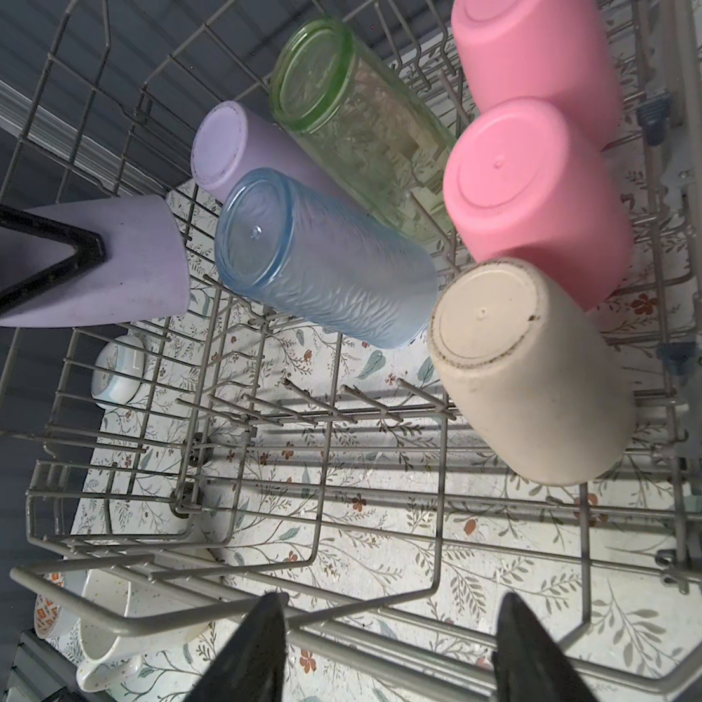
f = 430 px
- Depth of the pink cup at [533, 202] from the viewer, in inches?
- Around 6.9 in.
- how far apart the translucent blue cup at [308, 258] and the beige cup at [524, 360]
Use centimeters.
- Close to 13.1 cm.
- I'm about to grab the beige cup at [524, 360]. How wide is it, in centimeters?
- Probably around 6.2 cm.
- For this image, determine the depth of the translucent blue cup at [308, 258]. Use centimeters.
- It's 23.0 cm away.
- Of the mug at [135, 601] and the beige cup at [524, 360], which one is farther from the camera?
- The mug lies farther out.
